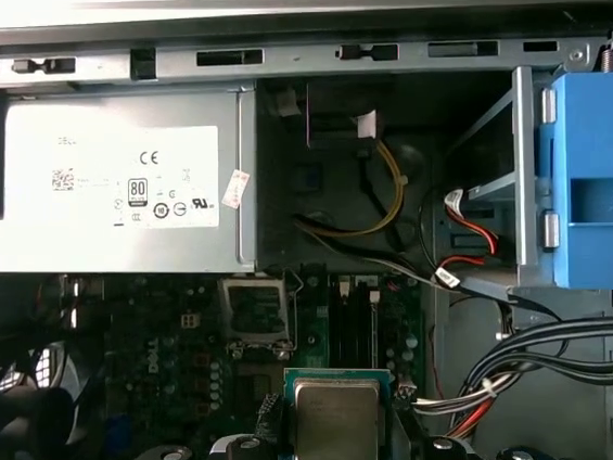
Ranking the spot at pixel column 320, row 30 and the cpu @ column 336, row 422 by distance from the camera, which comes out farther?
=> the spot at pixel column 320, row 30
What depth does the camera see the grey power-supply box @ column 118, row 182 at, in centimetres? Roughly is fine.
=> 19 centimetres
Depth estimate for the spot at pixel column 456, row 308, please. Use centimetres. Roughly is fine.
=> 32 centimetres
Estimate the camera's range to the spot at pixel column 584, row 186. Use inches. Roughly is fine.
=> 6 inches
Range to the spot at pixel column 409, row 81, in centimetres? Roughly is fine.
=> 19 centimetres
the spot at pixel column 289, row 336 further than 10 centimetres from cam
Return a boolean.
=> true
